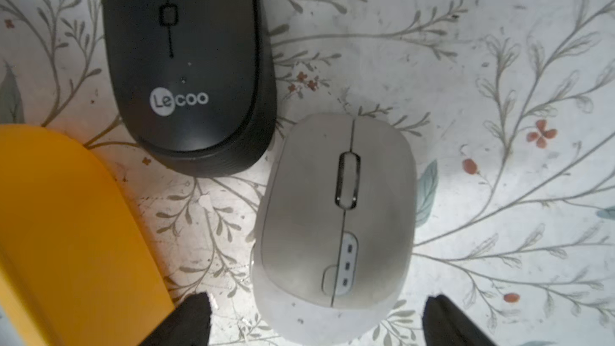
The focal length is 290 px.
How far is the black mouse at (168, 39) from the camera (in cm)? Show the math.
Real size ≈ 6.0 cm
Opposite edges: (105, 49), (265, 25)
Apparent size = sqrt((265 - 105)^2 + (49 - 25)^2) = 162 px
Distance = focal length * real size / apparent size = 290 * 6.0 / 162 = 10.7 cm
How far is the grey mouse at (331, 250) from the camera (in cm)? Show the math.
Real size ≈ 8.9 cm
Opposite edges: (320, 345), (348, 115)
Apparent size = sqrt((348 - 320)^2 + (345 - 115)^2) = 232 px
Distance = focal length * real size / apparent size = 290 * 8.9 / 232 = 11.1 cm
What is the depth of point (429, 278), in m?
0.149
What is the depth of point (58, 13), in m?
0.127
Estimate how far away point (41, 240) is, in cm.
9.2
